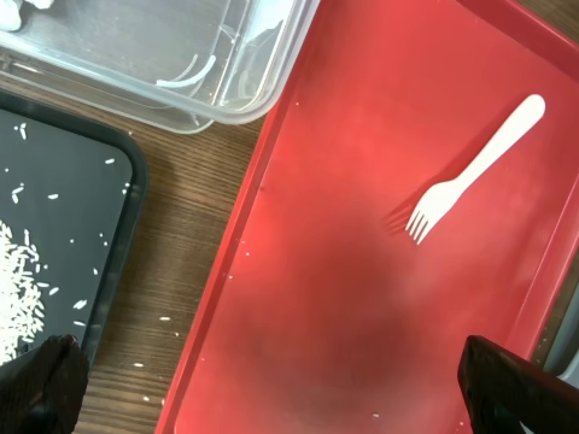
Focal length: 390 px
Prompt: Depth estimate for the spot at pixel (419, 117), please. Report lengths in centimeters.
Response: 29.2 cm or so.

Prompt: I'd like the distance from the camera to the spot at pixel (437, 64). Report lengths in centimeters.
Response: About 29.0 cm from the camera.

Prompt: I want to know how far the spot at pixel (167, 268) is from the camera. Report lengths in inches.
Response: Estimated at 9.9 in.

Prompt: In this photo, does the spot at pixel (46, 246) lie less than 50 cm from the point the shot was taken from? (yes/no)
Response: yes

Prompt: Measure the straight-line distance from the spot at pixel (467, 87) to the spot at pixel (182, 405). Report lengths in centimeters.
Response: 31.3 cm

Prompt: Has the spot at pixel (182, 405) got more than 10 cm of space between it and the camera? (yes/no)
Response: yes

